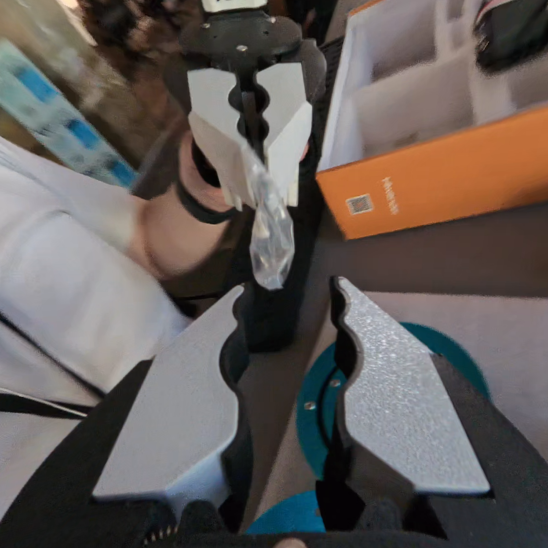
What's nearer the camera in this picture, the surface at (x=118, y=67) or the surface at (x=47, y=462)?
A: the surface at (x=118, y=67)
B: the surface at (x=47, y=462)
B: the surface at (x=47, y=462)

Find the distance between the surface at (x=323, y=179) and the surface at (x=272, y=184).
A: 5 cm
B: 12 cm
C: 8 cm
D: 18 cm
D: 18 cm

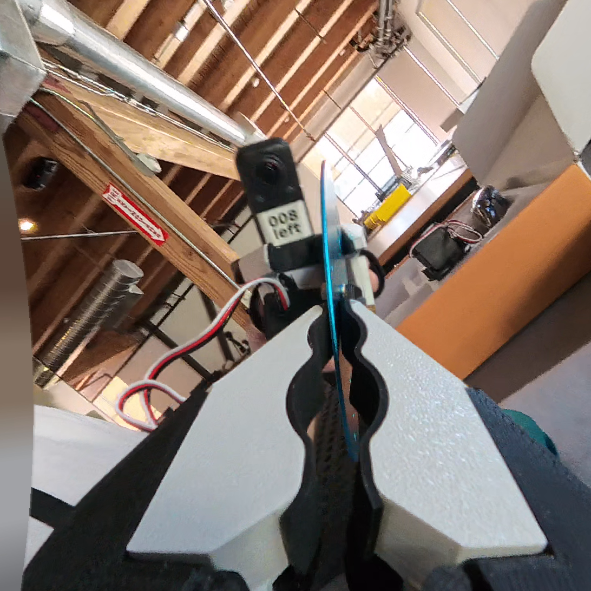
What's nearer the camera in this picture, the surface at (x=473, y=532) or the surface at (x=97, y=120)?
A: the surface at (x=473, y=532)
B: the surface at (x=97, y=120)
A: the surface at (x=473, y=532)

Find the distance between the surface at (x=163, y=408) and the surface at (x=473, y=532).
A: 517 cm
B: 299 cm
A: 517 cm

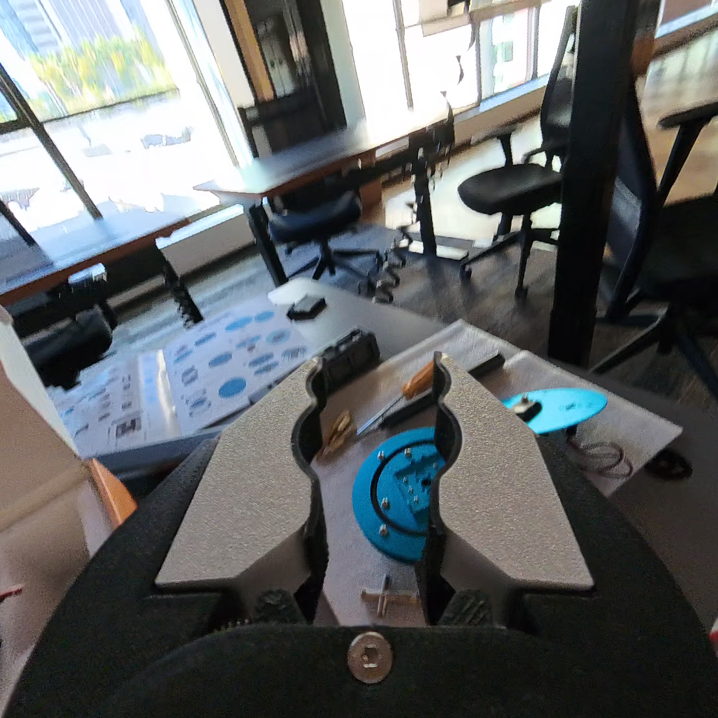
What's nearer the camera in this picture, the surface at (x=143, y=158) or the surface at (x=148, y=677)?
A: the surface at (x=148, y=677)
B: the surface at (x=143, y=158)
A: the surface at (x=148, y=677)

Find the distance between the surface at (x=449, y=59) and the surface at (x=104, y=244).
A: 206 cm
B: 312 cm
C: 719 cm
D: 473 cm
D: 473 cm

